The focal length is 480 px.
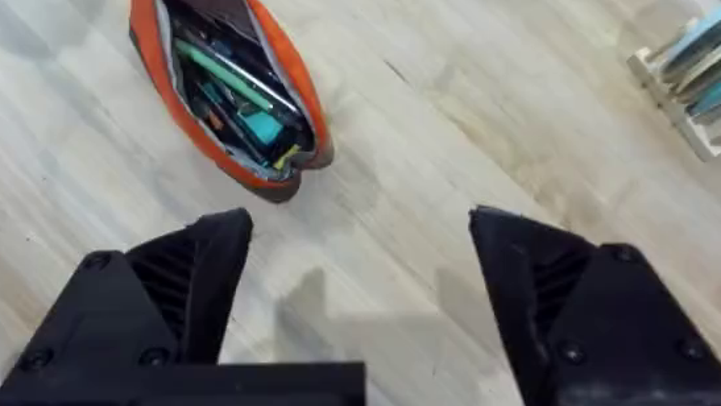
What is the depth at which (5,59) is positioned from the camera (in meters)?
0.453

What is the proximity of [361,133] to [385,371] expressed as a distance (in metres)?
0.217

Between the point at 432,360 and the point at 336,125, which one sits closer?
the point at 432,360

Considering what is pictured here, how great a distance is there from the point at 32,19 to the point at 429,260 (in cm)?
44.8

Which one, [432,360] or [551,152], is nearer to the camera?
[432,360]

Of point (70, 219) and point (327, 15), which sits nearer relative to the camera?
point (70, 219)

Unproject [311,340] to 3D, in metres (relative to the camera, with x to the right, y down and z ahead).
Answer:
(-0.043, 0.121, 0.427)

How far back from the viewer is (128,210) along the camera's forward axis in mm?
436

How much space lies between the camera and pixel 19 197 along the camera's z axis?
17.02 inches

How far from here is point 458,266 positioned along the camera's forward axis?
1.460 ft

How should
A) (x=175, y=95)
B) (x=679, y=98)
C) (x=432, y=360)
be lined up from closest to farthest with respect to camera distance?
(x=175, y=95)
(x=432, y=360)
(x=679, y=98)

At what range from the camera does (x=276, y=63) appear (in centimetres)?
36.8

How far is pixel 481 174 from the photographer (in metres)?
0.461

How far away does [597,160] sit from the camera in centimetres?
47.0

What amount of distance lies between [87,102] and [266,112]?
0.178 m

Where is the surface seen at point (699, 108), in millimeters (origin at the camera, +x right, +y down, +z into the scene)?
(312, -87, 442)

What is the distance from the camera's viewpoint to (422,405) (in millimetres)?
423

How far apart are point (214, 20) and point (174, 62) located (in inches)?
2.39

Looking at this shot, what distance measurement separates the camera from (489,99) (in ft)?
1.558

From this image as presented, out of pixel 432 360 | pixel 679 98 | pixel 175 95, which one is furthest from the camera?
pixel 679 98

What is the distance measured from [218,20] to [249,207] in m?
0.168

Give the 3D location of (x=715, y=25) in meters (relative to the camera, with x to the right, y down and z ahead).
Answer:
(0.290, -0.145, 0.391)

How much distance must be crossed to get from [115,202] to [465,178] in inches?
12.78
